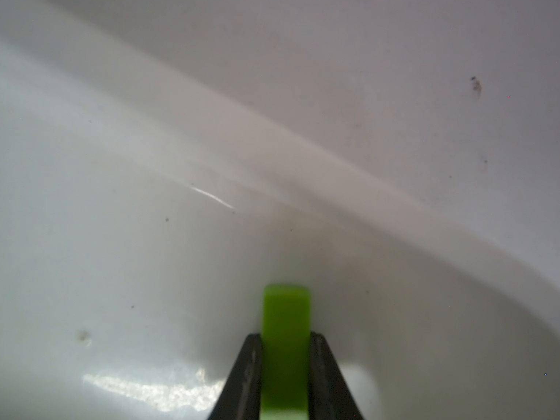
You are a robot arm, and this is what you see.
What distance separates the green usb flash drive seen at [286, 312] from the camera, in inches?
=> 3.4 in.
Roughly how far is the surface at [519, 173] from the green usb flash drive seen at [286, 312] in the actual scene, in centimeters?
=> 11.2 cm.
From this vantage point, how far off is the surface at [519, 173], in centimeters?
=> 10.6 cm.
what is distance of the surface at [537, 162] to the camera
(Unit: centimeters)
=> 10.7 cm.
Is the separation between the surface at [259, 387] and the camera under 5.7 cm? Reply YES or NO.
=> NO.
